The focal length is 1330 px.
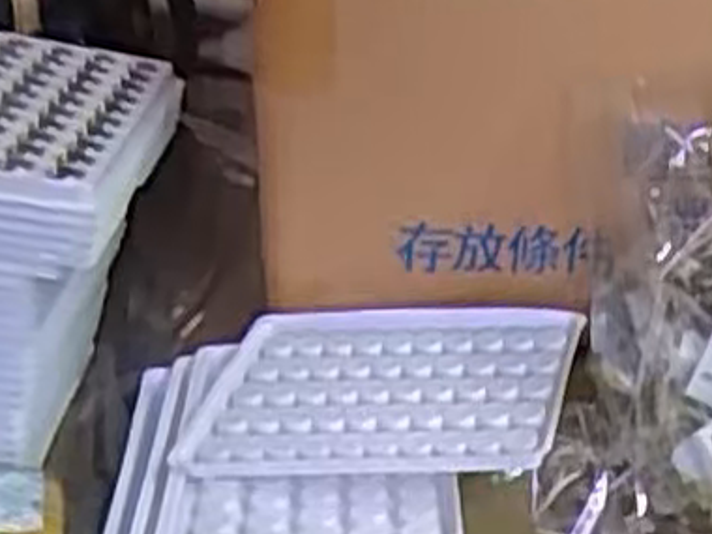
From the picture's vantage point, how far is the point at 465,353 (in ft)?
1.60

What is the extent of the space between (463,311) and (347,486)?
0.09 meters

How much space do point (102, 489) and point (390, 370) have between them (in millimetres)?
120

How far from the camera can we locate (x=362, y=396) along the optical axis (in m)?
0.48

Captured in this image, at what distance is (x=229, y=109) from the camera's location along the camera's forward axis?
0.85 m

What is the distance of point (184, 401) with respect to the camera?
0.51 m

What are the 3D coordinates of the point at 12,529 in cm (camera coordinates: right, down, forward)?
(-11.1, 8.8, 48.4)

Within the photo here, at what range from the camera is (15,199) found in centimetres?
46.6

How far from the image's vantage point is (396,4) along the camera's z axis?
0.50 metres

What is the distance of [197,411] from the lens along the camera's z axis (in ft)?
1.63

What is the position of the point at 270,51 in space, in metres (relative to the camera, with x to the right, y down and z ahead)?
(-0.033, -0.090, 0.583)

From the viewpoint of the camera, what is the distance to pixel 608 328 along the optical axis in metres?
0.47

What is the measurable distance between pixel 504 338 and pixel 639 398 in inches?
2.48

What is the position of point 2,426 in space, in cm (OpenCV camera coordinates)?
(-12.1, 5.7, 51.5)

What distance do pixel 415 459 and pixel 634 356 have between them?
0.09 metres

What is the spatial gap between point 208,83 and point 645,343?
45.7 cm

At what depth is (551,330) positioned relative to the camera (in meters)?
0.49
